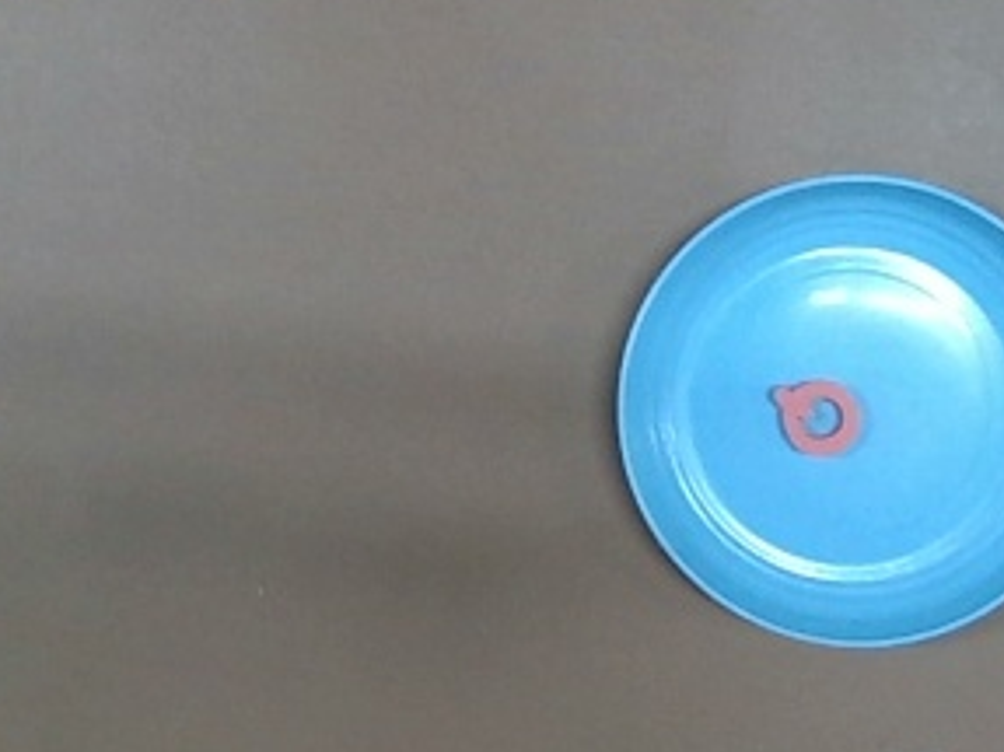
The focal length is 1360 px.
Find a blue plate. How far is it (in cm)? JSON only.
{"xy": [858, 369], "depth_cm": 57.9}
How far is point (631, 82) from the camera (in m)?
0.59
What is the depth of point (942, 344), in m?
0.57
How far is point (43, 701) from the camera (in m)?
0.65
